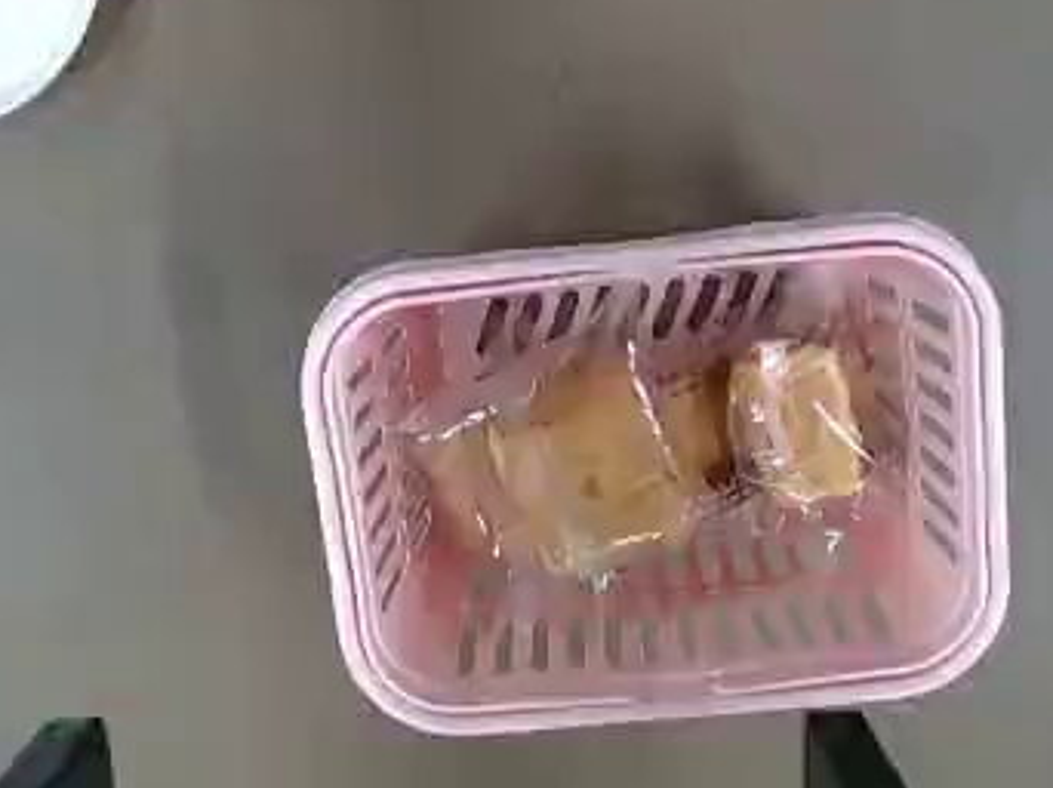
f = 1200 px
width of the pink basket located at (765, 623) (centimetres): 19
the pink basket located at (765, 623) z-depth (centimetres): 50
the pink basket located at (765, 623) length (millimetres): 270
